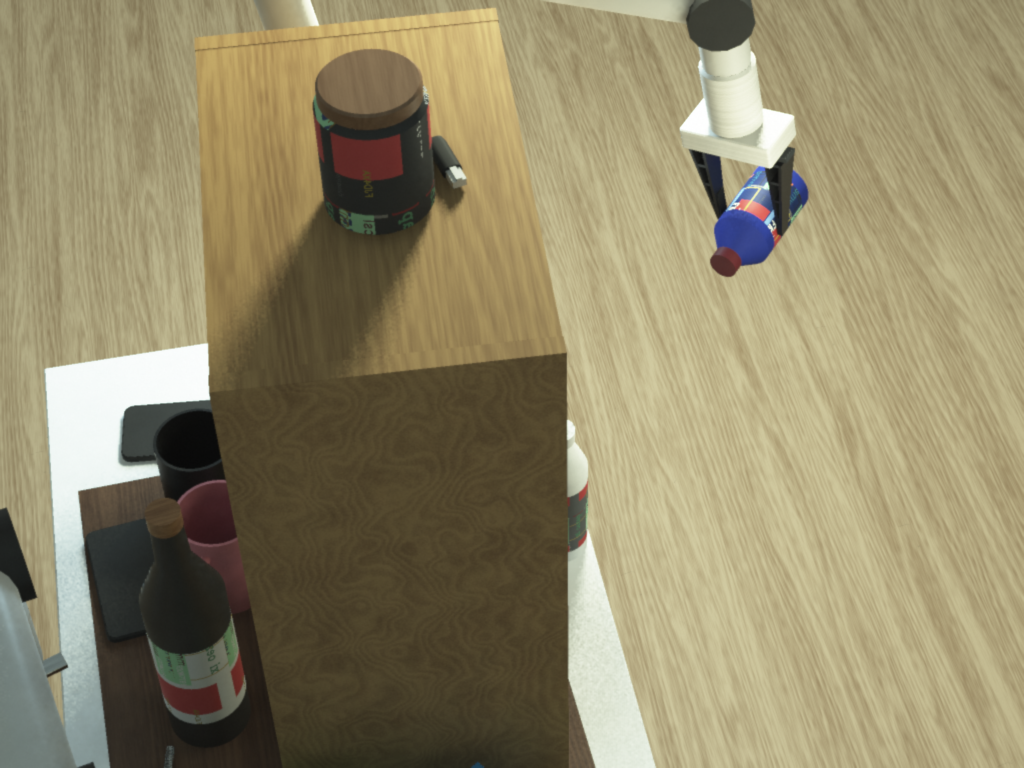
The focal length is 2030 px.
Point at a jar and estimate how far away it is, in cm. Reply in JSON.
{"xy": [374, 141], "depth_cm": 145.9}
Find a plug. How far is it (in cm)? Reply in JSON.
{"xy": [447, 162], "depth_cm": 157.0}
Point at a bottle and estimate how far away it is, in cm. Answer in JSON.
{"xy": [752, 224], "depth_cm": 207.6}
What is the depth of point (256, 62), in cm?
167.9
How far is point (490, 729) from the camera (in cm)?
178.8
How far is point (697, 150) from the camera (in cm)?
203.6
